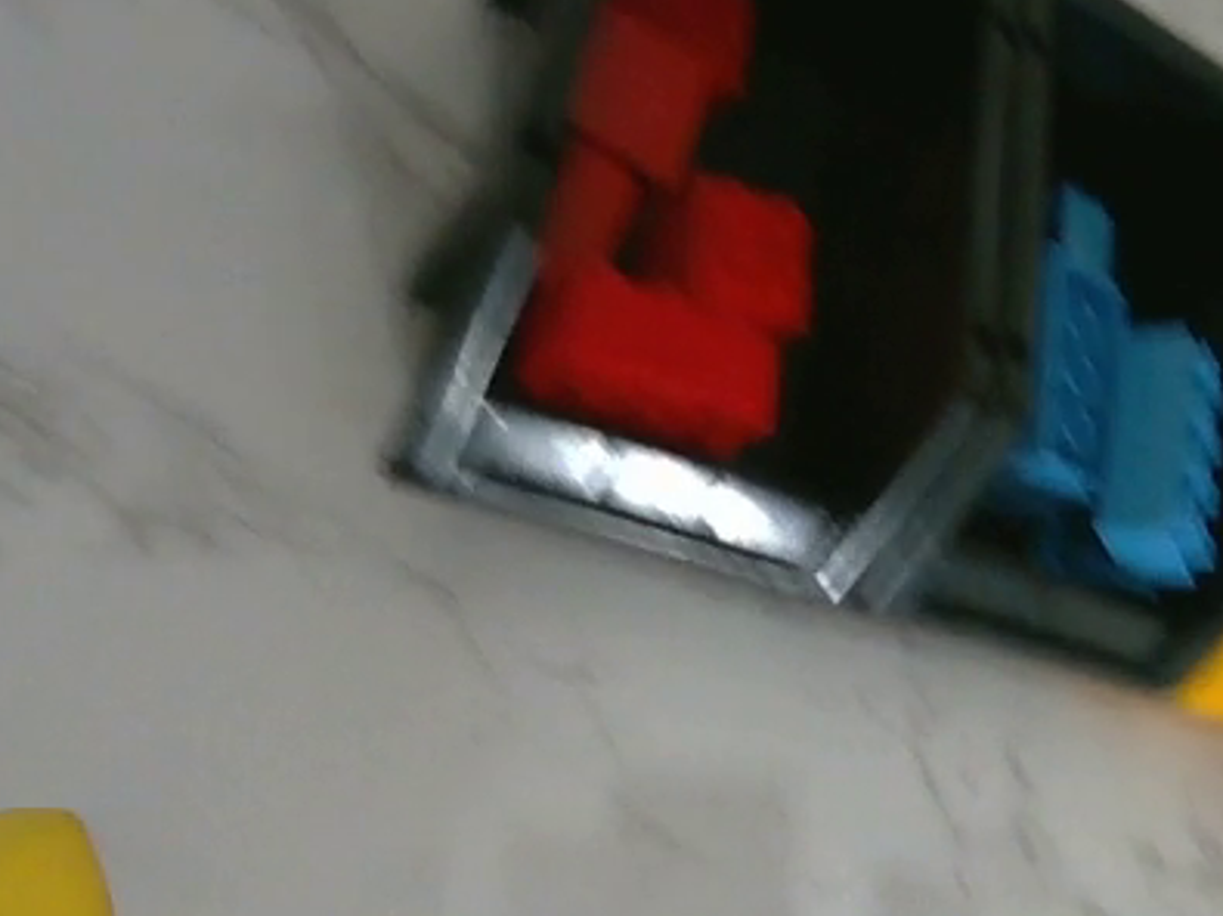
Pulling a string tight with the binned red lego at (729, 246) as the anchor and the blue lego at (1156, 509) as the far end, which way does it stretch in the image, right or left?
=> Right.
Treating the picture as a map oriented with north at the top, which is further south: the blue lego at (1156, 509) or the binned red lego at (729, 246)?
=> The blue lego.
